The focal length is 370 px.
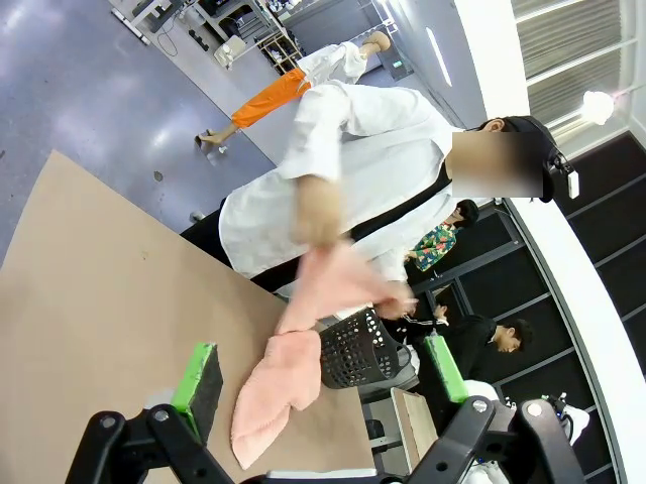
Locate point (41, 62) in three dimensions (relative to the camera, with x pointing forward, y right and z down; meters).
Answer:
(1.421, -1.573, -1.046)

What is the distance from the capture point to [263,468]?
659mm

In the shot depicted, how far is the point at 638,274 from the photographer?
9.796 ft

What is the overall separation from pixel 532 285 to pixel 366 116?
12.780ft

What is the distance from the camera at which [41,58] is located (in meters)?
1.421

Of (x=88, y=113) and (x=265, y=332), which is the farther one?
(x=88, y=113)

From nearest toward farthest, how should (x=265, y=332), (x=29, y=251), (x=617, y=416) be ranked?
(x=29, y=251)
(x=265, y=332)
(x=617, y=416)

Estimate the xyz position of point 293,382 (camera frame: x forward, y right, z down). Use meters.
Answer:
(0.763, -0.062, 0.295)

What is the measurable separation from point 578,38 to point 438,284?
11.685 ft

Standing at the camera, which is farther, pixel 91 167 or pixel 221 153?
pixel 221 153

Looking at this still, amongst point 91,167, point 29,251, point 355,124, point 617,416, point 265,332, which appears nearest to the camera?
point 29,251

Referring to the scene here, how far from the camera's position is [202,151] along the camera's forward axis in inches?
109.47

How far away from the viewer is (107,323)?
19.70 inches

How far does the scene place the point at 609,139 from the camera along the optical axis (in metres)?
3.579

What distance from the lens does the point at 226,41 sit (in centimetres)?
408.5

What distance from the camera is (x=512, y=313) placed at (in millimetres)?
3820

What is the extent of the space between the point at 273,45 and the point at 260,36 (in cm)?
87.5

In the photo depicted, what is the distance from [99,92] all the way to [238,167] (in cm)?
159.4

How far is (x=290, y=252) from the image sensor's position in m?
0.922

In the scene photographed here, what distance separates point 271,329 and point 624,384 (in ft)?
13.014

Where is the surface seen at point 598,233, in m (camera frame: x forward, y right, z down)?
(3.398, 3.215, -0.168)

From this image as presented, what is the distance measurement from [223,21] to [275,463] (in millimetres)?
5130

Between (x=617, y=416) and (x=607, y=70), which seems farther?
(x=607, y=70)
